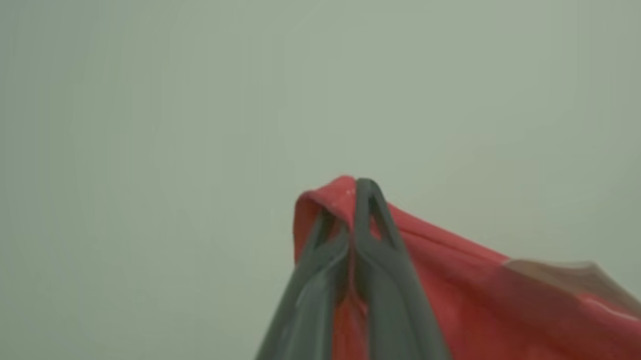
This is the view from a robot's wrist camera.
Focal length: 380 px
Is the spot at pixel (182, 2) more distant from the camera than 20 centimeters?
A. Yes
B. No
A. Yes
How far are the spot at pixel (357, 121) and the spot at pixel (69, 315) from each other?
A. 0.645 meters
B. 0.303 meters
B. 0.303 meters
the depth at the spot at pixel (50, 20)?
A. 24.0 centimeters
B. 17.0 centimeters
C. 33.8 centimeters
C. 33.8 centimeters
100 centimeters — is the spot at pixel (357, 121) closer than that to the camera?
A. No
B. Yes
B. Yes
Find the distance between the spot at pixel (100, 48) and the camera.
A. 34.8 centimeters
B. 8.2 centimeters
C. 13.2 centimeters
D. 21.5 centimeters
A. 34.8 centimeters
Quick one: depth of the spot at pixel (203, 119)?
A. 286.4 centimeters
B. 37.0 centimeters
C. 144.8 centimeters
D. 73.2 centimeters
B. 37.0 centimeters
